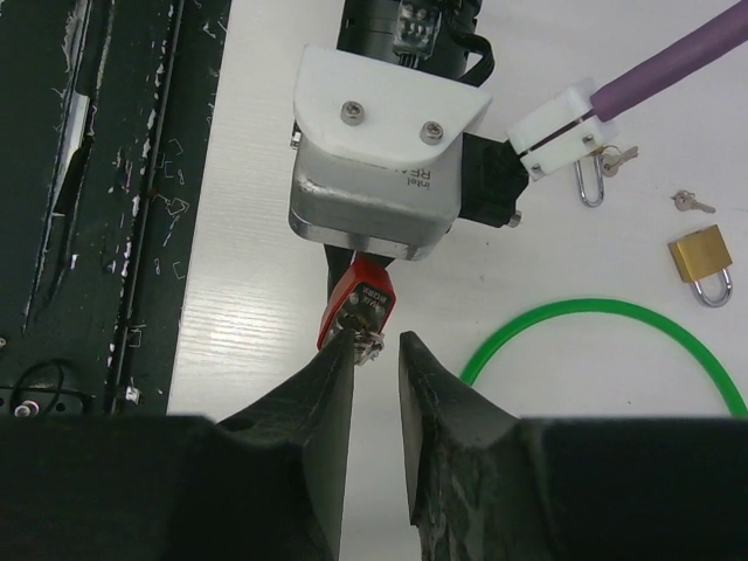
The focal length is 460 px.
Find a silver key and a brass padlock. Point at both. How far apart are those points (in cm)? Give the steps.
Silver key: pixel (684, 199), depth ~ 42.5 cm
Brass padlock: pixel (699, 254), depth ~ 40.9 cm
Offset in the image plane ~ 5.3 cm
Depth offset = 42.5 - 40.9 = 1.6 cm
Distance = sqrt(offset in the image plane**2 + depth offset**2) = sqrt(5.3**2 + 1.6**2) = 5.5 cm
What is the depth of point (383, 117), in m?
0.111
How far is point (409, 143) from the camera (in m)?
0.110
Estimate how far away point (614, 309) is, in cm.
39.9
